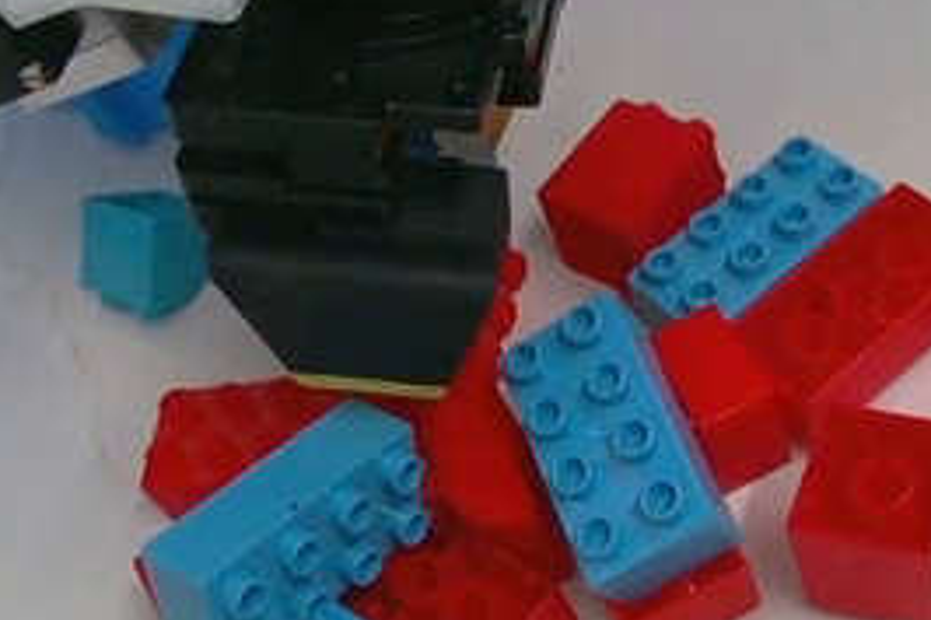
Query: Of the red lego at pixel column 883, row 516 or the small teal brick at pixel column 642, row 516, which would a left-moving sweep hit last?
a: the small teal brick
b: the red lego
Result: a
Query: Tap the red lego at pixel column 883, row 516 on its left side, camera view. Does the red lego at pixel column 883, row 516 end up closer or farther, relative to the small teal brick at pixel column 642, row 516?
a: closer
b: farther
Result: b
